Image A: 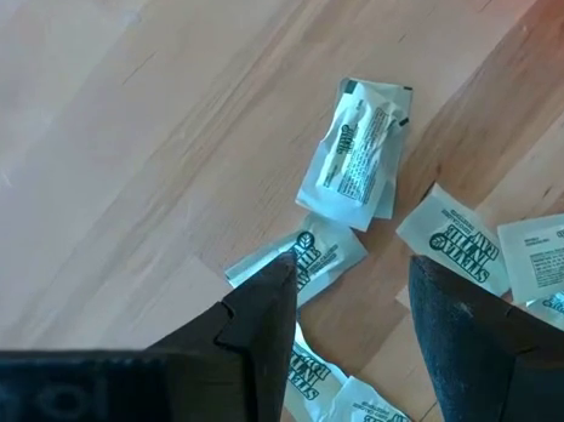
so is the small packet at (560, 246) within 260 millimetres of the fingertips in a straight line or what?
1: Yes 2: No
1: Yes

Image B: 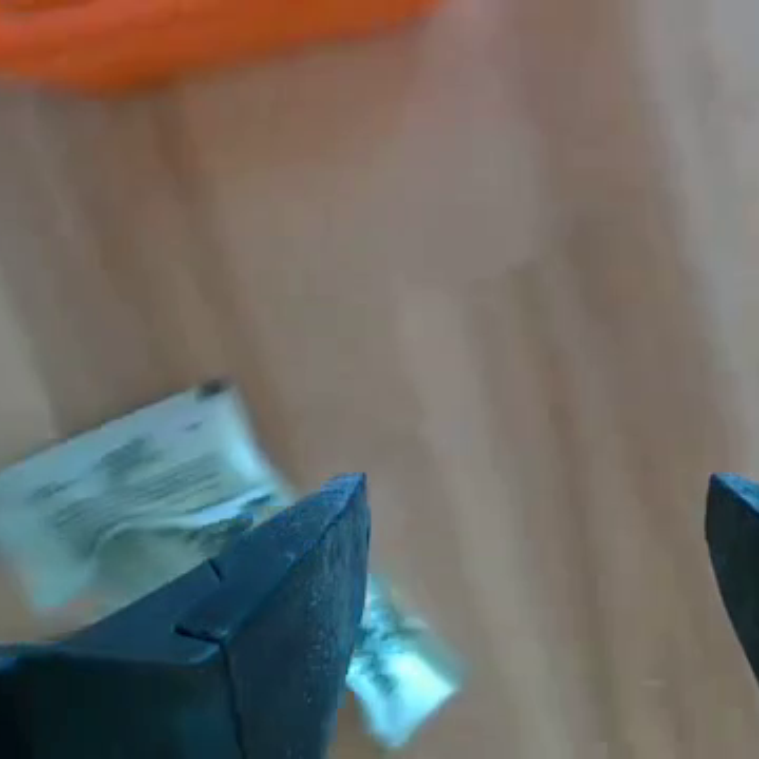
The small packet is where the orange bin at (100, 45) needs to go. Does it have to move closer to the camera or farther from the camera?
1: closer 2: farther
2: farther

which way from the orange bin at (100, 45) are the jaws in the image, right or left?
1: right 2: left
1: right

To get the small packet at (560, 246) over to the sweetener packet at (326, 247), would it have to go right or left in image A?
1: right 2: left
2: left

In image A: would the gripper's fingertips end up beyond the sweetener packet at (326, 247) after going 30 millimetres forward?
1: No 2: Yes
1: No

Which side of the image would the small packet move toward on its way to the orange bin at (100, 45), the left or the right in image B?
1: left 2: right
1: left

